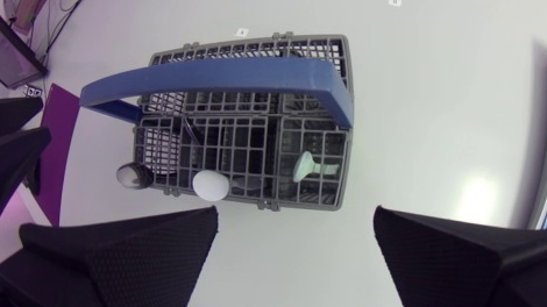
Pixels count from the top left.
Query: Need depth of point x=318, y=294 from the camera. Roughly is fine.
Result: I'd say 31 centimetres.
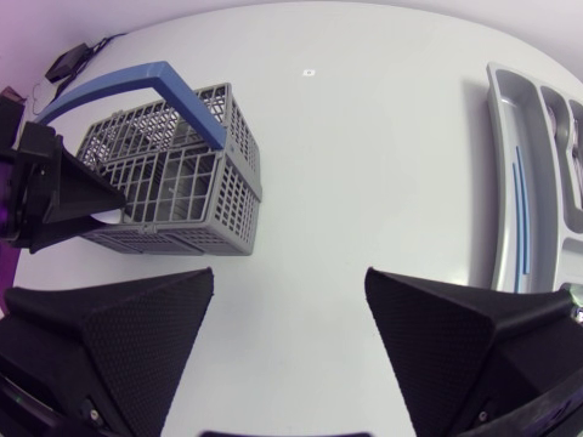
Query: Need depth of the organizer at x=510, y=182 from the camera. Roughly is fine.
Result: I'd say 23 centimetres.
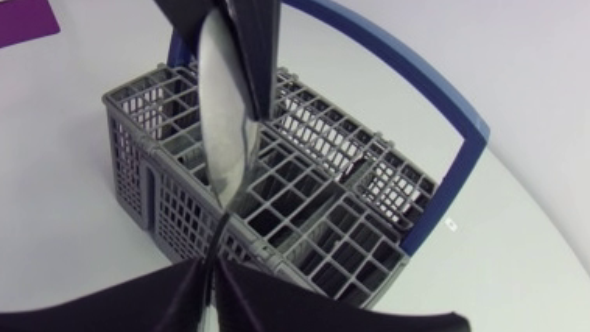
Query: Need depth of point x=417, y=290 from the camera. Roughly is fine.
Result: I'd say 34 centimetres.
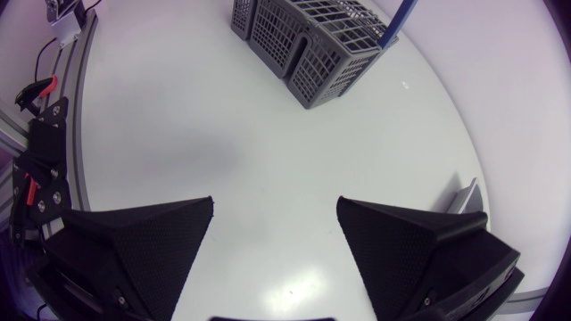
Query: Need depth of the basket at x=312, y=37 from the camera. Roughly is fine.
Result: I'd say 19 centimetres.
